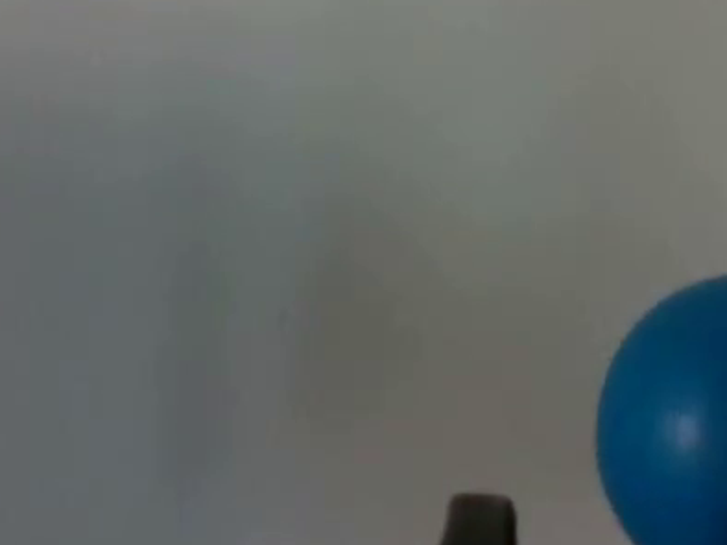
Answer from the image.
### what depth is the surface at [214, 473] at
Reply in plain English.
The z-distance from the camera to the surface at [214, 473] is 201 mm.

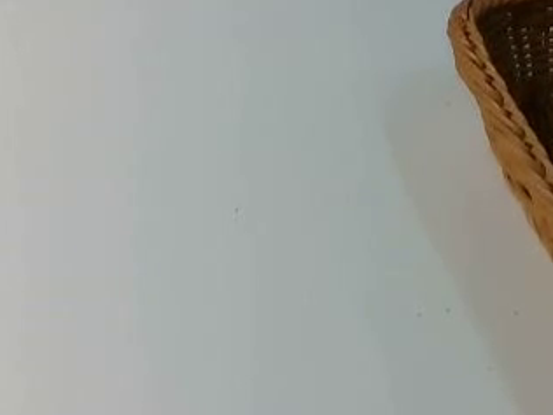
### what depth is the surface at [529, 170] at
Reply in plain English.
The z-distance from the camera to the surface at [529, 170] is 486 mm.

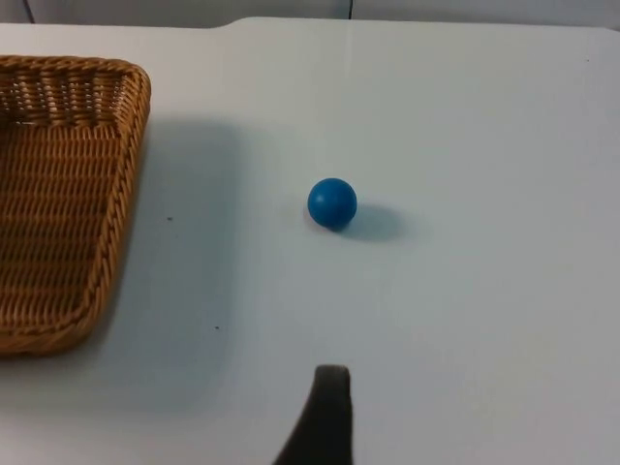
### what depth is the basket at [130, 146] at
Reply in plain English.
The z-distance from the camera to the basket at [130, 146] is 486 mm.

